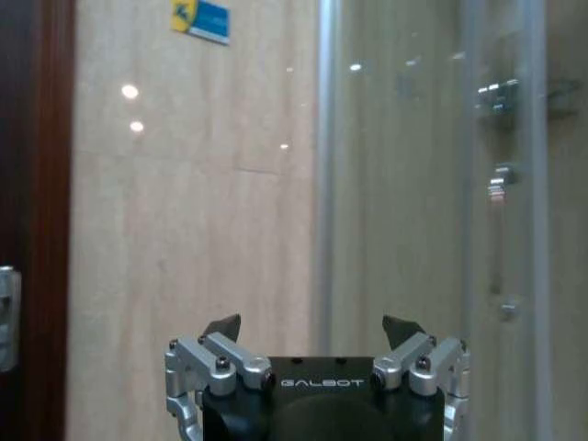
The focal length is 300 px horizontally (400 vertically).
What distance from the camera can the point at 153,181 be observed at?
58.2 cm

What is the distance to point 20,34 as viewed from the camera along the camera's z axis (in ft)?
1.750

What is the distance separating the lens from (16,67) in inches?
20.83

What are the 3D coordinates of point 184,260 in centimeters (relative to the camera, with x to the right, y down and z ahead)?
(-23.0, 5.1, 60.3)

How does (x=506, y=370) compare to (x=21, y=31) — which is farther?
(x=21, y=31)

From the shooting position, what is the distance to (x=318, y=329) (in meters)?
0.699

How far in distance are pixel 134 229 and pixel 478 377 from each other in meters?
0.597

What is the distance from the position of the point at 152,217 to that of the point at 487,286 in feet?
1.868

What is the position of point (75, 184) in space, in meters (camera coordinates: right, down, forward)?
(-0.400, -0.058, 0.532)

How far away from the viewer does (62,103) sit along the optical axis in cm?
51.1

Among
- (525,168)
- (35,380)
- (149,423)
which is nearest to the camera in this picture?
(525,168)

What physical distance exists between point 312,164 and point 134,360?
0.493m

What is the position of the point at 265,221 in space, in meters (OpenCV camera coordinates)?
(-0.071, -0.008, 0.677)

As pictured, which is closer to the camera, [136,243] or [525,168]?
[525,168]

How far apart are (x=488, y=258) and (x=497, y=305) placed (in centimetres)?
4.5

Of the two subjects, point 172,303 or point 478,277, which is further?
point 172,303

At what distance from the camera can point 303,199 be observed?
0.719 meters

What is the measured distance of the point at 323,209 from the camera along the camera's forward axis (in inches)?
27.85

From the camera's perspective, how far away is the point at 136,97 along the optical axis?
57.2 cm

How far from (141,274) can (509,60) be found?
2.118 ft

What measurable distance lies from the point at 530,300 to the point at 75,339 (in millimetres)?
705

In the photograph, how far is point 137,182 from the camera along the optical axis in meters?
0.571

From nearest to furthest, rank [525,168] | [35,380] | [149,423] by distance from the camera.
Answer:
[525,168], [35,380], [149,423]
